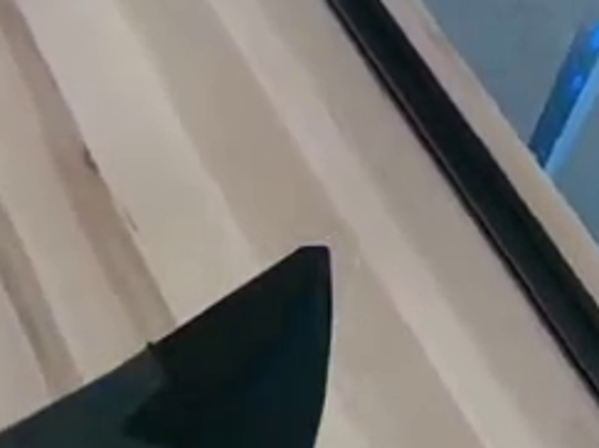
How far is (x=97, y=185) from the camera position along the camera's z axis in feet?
1.33

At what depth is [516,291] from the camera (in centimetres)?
36.7

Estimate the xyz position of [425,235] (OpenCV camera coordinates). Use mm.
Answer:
(61, 5, 380)

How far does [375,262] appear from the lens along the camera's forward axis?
1.240 ft

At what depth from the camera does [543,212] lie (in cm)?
36.8

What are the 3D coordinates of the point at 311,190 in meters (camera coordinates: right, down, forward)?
(0.007, -0.017, 0.393)

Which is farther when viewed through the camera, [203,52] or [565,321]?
[203,52]

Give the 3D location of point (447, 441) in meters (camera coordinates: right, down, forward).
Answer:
(0.065, 0.094, 0.348)

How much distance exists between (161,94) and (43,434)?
36.6 cm

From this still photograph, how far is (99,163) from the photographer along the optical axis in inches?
16.07

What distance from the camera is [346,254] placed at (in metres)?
0.38

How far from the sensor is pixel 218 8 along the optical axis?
43.4cm

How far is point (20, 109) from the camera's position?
1.385 feet

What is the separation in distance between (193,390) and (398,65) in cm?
35.4

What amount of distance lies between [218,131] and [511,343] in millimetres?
176

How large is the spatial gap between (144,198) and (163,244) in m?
0.03

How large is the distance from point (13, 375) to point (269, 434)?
1.052 ft

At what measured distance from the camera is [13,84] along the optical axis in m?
0.43

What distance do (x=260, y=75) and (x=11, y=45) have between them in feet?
0.43
